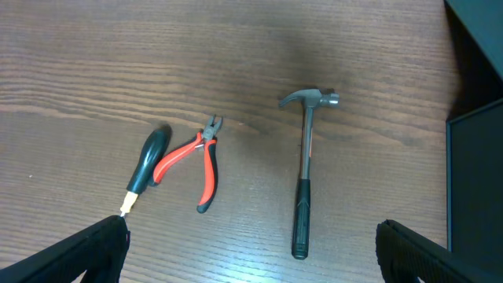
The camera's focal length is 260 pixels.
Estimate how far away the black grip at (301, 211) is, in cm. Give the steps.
Real size ≈ 8.1 cm
Endpoints: (299, 259), (303, 179)
Size in the image = √((303 - 299)² + (259 - 179)²) = 80 px
Distance = focal length · real size / size in the image = 260 · 8.1 / 80 = 26.3 cm
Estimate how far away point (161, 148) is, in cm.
29.2
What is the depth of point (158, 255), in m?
0.281
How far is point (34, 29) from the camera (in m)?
0.357
